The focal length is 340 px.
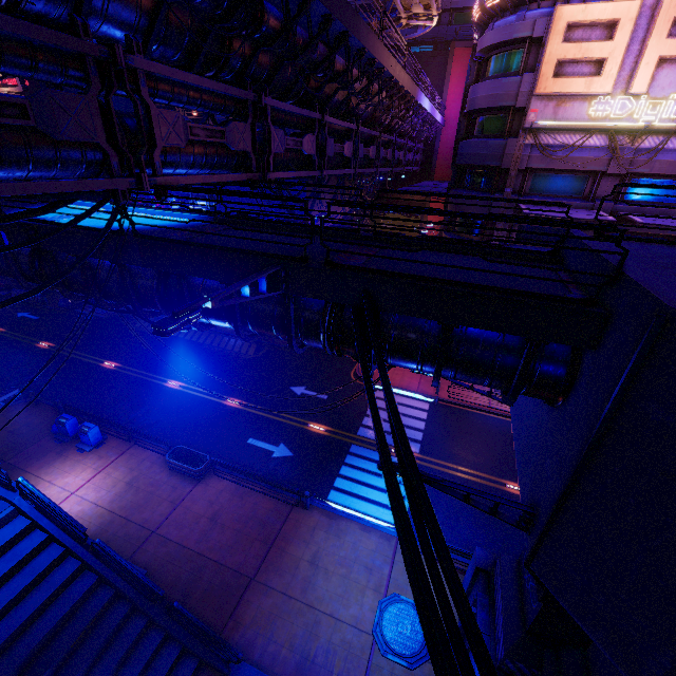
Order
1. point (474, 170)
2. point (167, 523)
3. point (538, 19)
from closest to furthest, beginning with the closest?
point (167, 523) < point (538, 19) < point (474, 170)

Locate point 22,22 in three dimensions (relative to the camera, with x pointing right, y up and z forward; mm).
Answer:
(-4726, 4726, 5066)

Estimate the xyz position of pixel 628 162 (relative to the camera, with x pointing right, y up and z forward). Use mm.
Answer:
(15658, 9463, 18188)

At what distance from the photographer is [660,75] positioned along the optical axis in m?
15.8

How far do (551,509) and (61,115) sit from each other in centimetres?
1098

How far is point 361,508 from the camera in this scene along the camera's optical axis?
53.8 ft

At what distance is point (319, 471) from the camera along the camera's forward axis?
59.8 feet

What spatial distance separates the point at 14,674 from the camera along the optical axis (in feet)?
29.5

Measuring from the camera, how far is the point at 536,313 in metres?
5.75

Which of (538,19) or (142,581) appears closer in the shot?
(142,581)

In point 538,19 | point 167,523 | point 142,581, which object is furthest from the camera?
point 538,19

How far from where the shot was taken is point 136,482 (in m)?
16.9

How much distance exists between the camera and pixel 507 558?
10.7 metres

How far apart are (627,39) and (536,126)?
434 cm

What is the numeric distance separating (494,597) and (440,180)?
1706 inches

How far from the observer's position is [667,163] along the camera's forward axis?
17781 mm

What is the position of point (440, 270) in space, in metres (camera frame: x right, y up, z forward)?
(2.31, 1.51, 7.59)

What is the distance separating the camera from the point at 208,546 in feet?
47.0

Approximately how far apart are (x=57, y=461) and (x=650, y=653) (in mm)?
23332

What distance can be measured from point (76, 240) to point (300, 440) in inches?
587

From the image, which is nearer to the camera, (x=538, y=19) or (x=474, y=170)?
(x=538, y=19)

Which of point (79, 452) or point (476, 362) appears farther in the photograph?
point (79, 452)

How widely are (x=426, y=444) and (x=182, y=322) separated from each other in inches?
729
